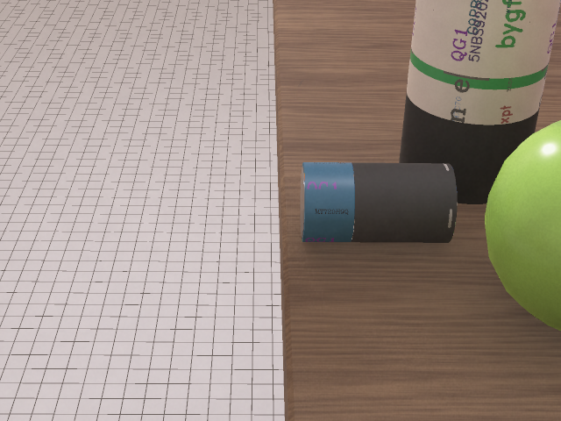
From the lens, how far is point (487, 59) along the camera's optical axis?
354 mm

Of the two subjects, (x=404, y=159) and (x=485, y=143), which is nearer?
(x=485, y=143)

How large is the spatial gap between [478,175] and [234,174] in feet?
6.074

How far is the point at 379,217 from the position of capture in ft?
1.129

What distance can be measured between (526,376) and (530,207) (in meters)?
0.059

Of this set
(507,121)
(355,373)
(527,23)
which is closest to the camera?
(355,373)

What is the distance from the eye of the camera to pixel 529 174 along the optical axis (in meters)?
0.289

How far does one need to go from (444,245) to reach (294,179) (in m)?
0.081

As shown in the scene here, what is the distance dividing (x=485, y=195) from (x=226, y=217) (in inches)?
65.89

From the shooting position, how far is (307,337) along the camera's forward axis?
1.022 feet

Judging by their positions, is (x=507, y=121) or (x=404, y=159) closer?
(x=507, y=121)

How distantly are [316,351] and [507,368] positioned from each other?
0.067 meters

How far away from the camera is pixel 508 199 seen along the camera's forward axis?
294 millimetres

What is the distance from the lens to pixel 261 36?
3.057 m

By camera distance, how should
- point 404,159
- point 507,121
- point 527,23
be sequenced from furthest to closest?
point 404,159 → point 507,121 → point 527,23

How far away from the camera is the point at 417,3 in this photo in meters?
0.371

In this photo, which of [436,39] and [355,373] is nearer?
[355,373]

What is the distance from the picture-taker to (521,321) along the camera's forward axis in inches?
12.66

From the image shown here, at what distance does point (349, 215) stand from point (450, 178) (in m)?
0.044

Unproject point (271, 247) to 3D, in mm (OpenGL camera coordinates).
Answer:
(-21, -84, -1947)

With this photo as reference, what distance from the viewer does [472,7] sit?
34.5 centimetres

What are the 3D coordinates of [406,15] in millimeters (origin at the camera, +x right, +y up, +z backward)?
(88, 136, -604)

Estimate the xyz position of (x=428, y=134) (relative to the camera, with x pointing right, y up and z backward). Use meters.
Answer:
(0.065, 0.034, -0.384)
